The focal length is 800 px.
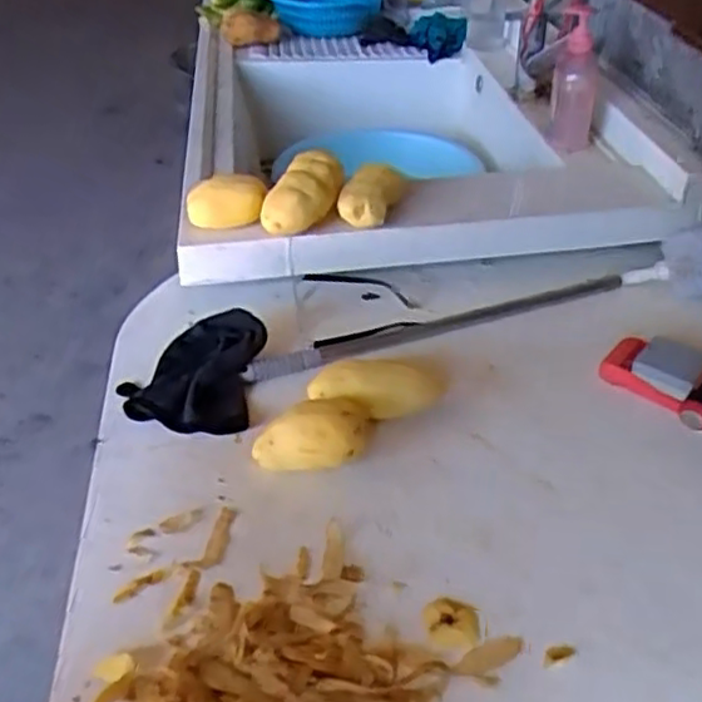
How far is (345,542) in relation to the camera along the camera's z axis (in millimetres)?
650

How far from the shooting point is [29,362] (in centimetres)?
213.1

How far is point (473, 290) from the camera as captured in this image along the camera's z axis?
0.96m

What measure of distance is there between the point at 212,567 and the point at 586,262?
56.9 cm

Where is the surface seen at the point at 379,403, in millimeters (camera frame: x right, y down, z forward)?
(26, 47, 742)

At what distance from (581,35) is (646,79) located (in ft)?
0.35

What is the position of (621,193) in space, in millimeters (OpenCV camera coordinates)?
(323, -188, 934)

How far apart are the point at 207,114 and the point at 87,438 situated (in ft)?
2.86

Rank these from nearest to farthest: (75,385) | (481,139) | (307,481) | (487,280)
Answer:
1. (307,481)
2. (487,280)
3. (481,139)
4. (75,385)

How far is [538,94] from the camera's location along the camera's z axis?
1194 mm

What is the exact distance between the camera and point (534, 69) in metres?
1.15

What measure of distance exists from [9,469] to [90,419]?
0.21 metres

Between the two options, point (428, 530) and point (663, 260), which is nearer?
point (428, 530)

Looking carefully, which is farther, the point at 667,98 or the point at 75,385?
the point at 75,385

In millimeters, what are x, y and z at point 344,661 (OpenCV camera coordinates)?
(-4, 211, 559)

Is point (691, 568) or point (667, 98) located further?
point (667, 98)

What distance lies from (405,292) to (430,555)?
385 mm

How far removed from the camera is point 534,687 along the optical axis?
55.5 centimetres

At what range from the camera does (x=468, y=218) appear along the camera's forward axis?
885mm

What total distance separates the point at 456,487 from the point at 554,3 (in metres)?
0.85

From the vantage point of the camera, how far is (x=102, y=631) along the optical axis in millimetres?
600

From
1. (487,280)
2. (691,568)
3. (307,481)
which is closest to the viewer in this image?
(691,568)

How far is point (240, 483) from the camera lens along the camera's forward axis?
70.7 centimetres
